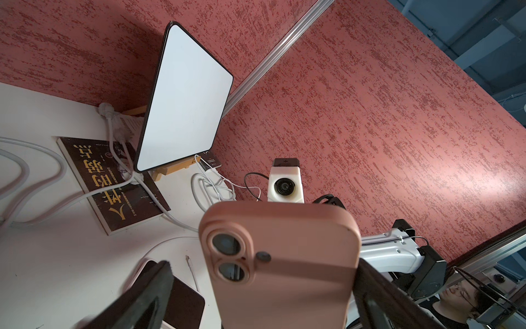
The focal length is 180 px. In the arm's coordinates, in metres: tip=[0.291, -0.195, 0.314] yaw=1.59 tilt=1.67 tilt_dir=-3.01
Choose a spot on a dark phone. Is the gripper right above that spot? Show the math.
Dark phone: at (182, 302)
Where the gripper would land: (250, 275)
Gap right in the image ≈ 0.097 m (measured in the arm's xy plane; from this camera angle, the point appears left of the landing spot)
Gap up in the image ≈ 0.183 m (measured in the arm's xy plane; from this camera angle, the point appears below the landing spot)
Image right, in the arm's axes = (cos(yaw), sin(yaw)) = (cos(1.59), sin(1.59)) = (-0.019, 1.000)
Image up, in the arm's axes = (-sin(yaw), cos(yaw)) = (-1.000, -0.019)
Move = gap right × image right + gap up × image up = 0.097 × (-0.019, 1.000) + 0.183 × (-1.000, -0.019) = (-0.185, 0.094) m
New position = tip + move = (0.291, -0.195) + (-0.185, 0.094) = (0.106, -0.101) m
Length of the move = √((-0.185)² + 0.094²) = 0.208 m
Lined up (within 0.02 m)? 0.208 ≥ 0.02, so no
